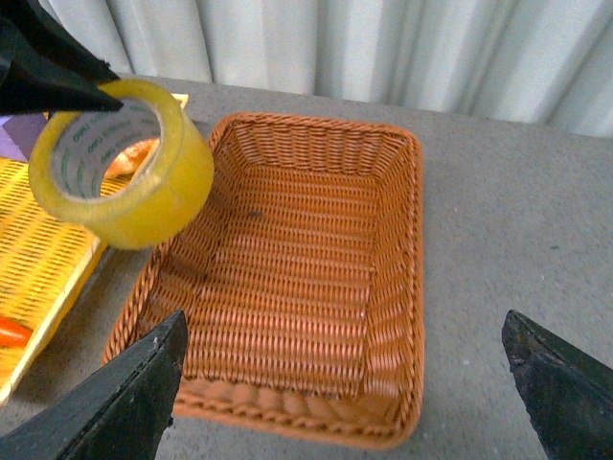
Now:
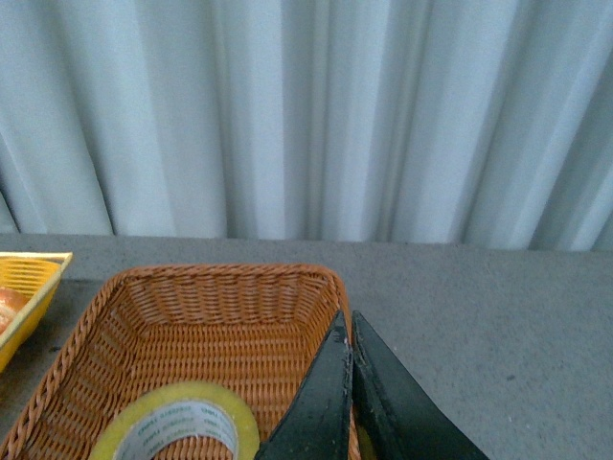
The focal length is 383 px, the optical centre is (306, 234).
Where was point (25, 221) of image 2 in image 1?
[138, 63]
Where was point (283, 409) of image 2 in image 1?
[355, 239]
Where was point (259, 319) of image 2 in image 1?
[340, 169]
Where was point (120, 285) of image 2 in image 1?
[229, 126]
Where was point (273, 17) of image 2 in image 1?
out of view
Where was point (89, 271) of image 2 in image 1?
[196, 114]
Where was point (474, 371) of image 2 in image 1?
[522, 237]
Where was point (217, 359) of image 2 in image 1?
[305, 196]
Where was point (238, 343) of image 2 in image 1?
[322, 186]
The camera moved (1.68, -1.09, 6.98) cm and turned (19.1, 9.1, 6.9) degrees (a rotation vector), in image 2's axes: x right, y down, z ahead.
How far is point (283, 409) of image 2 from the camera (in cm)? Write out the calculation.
Same point in image 1: (355, 239)
Lens distortion: small
Without the rotation = (355, 239) rotated by (-19.1, -9.1, -6.9) degrees = (303, 369)
Shift in y = 369 - 409 = -40 px
Pixels from centre = 369 - 234 = 135 px
Depth = (focal length * move down - pixels from centre * move ahead) / shift = (383 * (-1.09) - 135 * 6.98) / (-40) = (-417.47 - 942.3) / (-40) = -1359.77 / (-40) = 34.0 cm
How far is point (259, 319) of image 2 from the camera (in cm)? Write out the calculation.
Same point in image 1: (340, 169)
Lens distortion: small
Without the rotation = (340, 169) rotated by (-19.1, -9.1, -6.9) degrees = (278, 298)
Shift in y = 298 - 319 = -21 px
Pixels from centre = 298 - 234 = 64 px
Depth = (focal length * move down - pixels from centre * move ahead) / shift = (383 * (-1.09) - 64 * 6.98) / (-21) = (-417.47 - 446.72) / (-21) = -864.19 / (-21) = 41.2 cm
